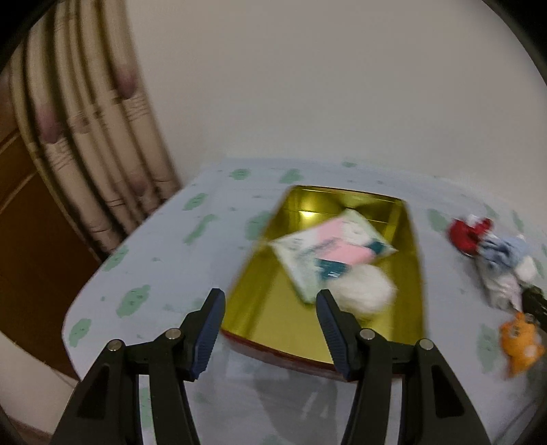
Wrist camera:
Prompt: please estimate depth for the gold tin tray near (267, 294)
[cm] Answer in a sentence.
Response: The gold tin tray near (267, 294) appears at a camera distance of 23.3 cm.

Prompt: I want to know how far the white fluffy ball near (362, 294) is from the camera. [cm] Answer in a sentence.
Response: Along the camera's viewing axis, the white fluffy ball near (362, 294) is 16.3 cm out.

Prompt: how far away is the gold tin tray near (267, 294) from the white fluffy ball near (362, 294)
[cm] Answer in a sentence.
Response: distance from the white fluffy ball near (362, 294) to the gold tin tray near (267, 294) is roughly 10.9 cm

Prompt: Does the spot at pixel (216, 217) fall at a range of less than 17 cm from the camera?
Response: no

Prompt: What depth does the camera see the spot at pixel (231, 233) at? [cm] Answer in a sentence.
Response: The spot at pixel (231, 233) lies at roughly 32.1 cm from the camera.

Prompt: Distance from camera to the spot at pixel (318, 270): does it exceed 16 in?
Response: no

